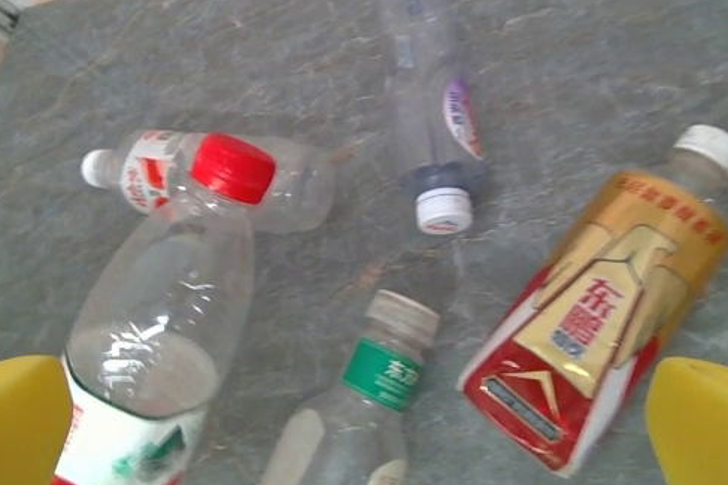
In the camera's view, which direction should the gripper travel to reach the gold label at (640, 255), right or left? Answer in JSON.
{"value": "right"}
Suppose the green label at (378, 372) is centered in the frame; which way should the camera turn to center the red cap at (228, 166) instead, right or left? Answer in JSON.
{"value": "left"}
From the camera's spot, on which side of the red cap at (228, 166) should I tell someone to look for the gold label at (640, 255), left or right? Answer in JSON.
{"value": "right"}
